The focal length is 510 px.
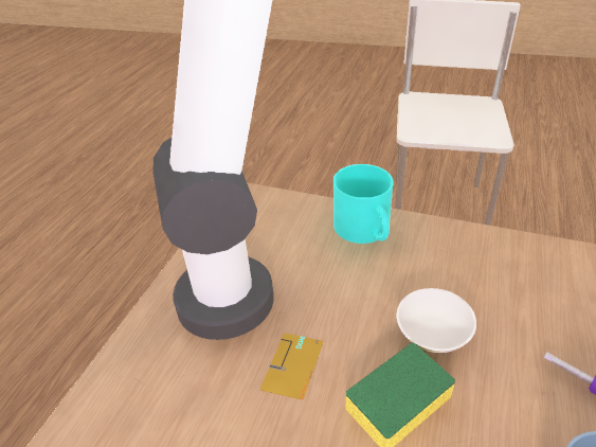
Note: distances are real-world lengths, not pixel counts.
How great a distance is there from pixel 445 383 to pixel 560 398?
147mm

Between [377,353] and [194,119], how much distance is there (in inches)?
14.01

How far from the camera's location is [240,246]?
0.634 m

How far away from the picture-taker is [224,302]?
66.5cm

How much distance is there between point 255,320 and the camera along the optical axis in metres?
0.672

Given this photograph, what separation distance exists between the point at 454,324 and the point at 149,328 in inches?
15.71

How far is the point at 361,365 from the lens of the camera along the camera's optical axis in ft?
2.062

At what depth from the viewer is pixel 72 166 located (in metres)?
2.672

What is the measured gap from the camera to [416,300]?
677 mm

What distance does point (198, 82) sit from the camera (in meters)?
0.489

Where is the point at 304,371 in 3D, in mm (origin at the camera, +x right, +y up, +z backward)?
(9, -180, -628)

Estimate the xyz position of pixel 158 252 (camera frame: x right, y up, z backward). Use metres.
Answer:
(-0.559, -0.118, -2.160)

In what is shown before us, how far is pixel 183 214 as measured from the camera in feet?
1.787

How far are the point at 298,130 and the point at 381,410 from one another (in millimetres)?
2435

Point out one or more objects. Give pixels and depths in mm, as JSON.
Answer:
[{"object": "mug", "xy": [362, 212], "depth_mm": 759}, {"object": "sponge", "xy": [399, 395], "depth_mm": 555}, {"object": "bowl", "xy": [436, 320], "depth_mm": 669}]
